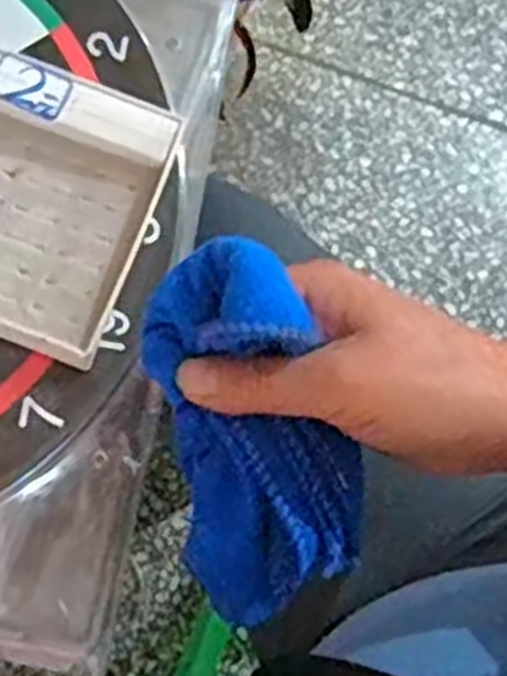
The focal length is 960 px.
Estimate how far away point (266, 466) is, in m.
0.32
